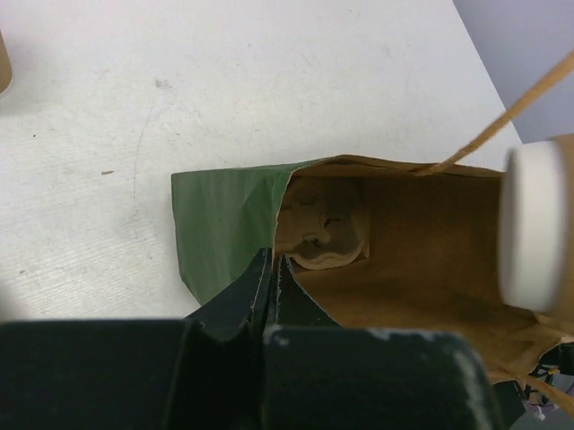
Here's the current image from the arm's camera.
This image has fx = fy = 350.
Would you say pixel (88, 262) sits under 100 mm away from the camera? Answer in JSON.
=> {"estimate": false}
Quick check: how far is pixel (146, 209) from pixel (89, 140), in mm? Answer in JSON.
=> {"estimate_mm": 96}
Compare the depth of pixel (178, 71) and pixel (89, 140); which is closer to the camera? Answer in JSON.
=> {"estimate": "pixel (89, 140)"}
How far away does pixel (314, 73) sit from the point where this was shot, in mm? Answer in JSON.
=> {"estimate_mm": 519}
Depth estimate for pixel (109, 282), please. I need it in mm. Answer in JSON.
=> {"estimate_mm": 350}
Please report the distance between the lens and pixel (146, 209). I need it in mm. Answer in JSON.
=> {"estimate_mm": 381}
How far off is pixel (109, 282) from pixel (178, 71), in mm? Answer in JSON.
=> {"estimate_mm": 265}
